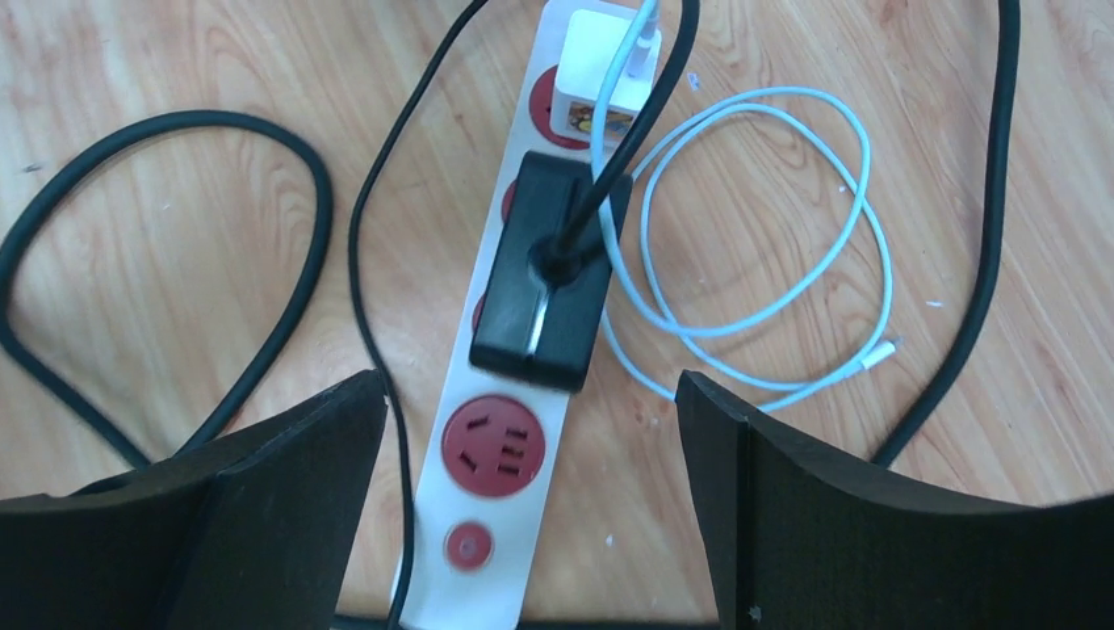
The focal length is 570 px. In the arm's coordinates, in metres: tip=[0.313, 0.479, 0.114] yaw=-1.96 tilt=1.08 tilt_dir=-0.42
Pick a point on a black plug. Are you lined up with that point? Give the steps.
Black plug: pixel (549, 269)
Going straight down, the gripper lands at: (529, 385)
Offset right in the picture ≈ 0.005 m
Offset up in the picture ≈ 0.028 m
Picture right, in the arm's axes = (cos(yaw), sin(yaw)) = (cos(-1.96), sin(-1.96)) = (-0.379, -0.925)
Picture up, in the arm's axes = (-sin(yaw), cos(yaw)) = (0.925, -0.379)
Move = offset right × picture right + offset up × picture up = 0.005 × (-0.379, -0.925) + 0.028 × (0.925, -0.379) = (0.024, -0.015) m
Goal = tip + move = (0.313, 0.479) + (0.024, -0.015) = (0.337, 0.464) m
Distance to move = √(0.024² + (-0.015)²) = 0.028 m
Lined up (within 0.02 m)? 0.028 ≥ 0.02, so no
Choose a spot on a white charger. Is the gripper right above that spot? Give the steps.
White charger: pixel (597, 67)
Going straight down, the gripper lands at: (529, 385)
Offset right in the picture ≈ 0.021 m
Offset up in the picture ≈ 0.106 m
Picture right, in the arm's axes = (cos(yaw), sin(yaw)) = (cos(-1.96), sin(-1.96)) = (-0.379, -0.925)
Picture up, in the arm's axes = (-sin(yaw), cos(yaw)) = (0.925, -0.379)
Move = offset right × picture right + offset up × picture up = 0.021 × (-0.379, -0.925) + 0.106 × (0.925, -0.379) = (0.090, -0.060) m
Goal = tip + move = (0.313, 0.479) + (0.090, -0.060) = (0.403, 0.419) m
Distance to move = √(0.090² + (-0.060)²) = 0.108 m
Lined up (within 0.02 m)? 0.108 ≥ 0.02, so no
